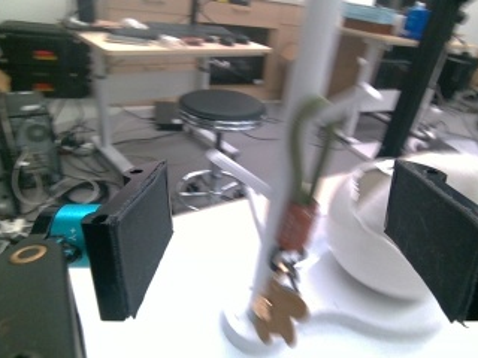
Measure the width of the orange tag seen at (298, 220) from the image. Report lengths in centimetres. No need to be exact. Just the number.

2

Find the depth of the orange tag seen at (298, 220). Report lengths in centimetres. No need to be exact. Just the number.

20

